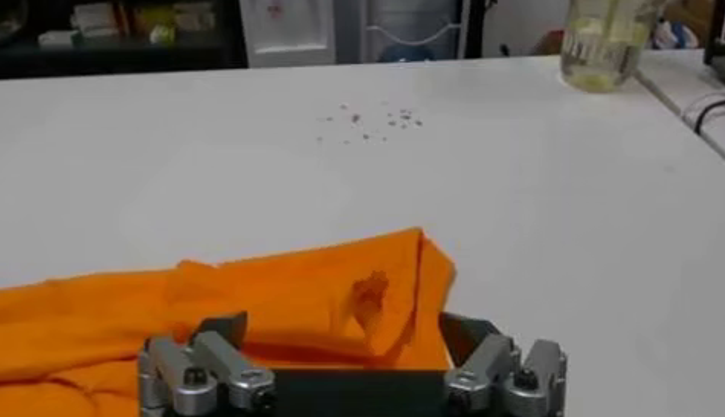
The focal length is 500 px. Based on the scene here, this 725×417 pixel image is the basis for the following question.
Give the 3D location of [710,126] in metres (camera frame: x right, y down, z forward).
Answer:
(0.344, -0.082, 0.523)

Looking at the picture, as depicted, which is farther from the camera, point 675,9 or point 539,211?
point 675,9

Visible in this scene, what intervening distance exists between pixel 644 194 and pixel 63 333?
465mm

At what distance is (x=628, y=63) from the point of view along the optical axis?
1.863 feet

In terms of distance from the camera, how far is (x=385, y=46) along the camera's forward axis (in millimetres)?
1955

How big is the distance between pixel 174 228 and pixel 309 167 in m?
0.140

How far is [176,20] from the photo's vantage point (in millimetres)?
1800

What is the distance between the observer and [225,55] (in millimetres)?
1730

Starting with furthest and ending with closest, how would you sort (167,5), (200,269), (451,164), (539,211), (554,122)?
(167,5) > (554,122) > (451,164) > (539,211) > (200,269)

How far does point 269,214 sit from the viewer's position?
0.423 meters

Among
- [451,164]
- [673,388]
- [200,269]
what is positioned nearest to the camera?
[673,388]

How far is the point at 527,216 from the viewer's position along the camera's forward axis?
16.49 inches

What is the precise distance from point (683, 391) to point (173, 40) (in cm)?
180.0

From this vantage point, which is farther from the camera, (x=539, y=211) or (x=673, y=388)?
(x=539, y=211)

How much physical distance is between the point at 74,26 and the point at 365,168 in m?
1.808

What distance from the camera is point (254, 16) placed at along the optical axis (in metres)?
1.585

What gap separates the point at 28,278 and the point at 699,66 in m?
0.749

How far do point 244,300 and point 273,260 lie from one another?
0.131ft

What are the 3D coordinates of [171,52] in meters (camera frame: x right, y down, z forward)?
(-0.674, -0.548, 1.701)

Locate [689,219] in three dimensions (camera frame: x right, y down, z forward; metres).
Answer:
(0.257, 0.008, 0.415)

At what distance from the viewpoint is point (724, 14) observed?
599 millimetres

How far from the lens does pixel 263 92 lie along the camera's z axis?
61.3 centimetres

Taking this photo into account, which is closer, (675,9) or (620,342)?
(620,342)
